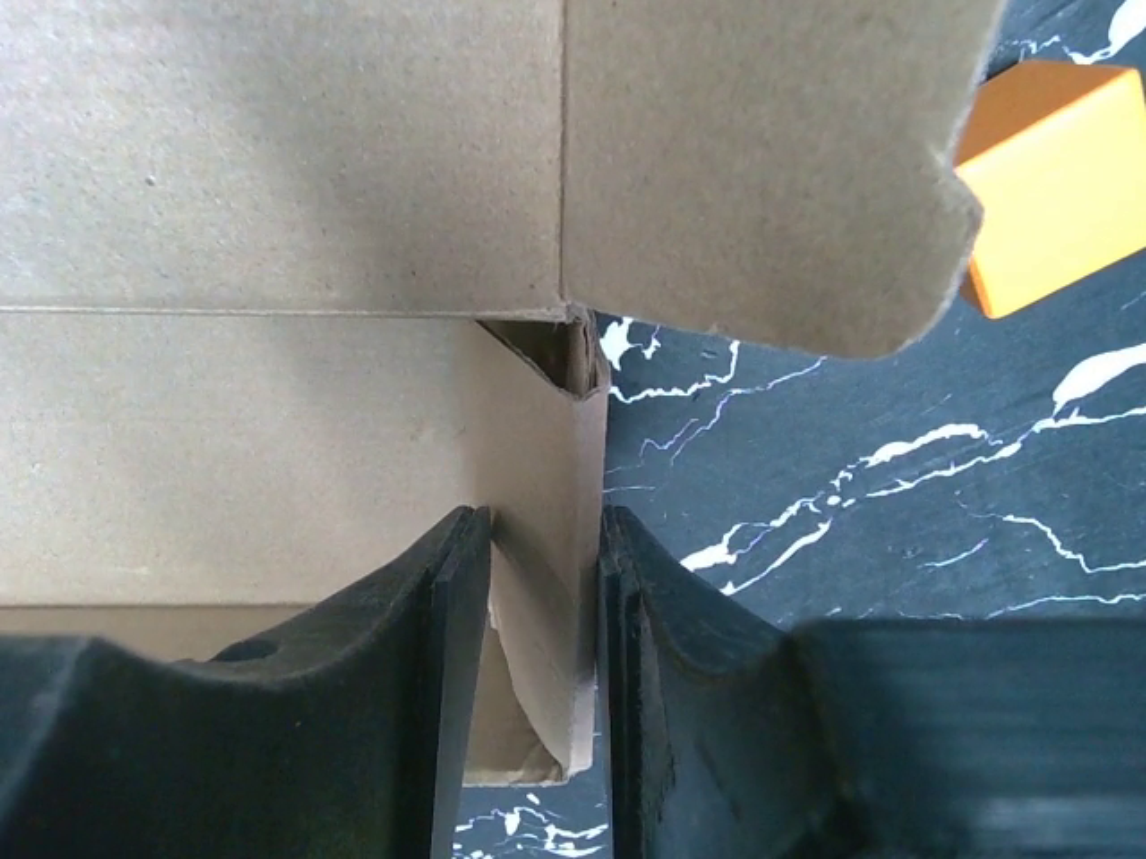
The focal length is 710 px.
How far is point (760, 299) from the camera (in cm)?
6.8
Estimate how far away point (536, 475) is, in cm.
12.2
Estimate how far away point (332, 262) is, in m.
0.091
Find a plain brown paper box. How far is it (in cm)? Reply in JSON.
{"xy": [244, 179], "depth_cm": 8.6}
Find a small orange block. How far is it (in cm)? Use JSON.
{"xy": [1051, 153], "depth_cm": 10.4}
